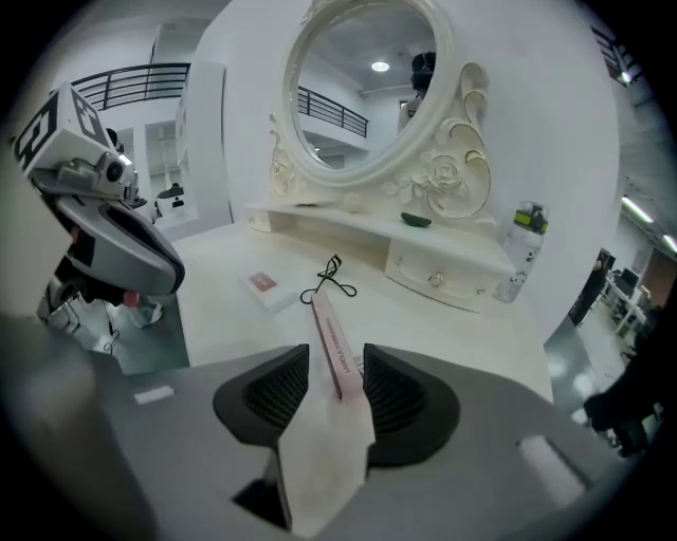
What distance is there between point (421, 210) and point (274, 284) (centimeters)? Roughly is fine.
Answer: 30 cm
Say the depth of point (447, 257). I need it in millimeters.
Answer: 185 mm
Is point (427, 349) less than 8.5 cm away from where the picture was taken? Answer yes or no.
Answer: No
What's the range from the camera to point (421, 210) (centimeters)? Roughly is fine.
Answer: 29 cm
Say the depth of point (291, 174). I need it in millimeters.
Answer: 480 mm
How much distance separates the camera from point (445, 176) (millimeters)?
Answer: 221 mm
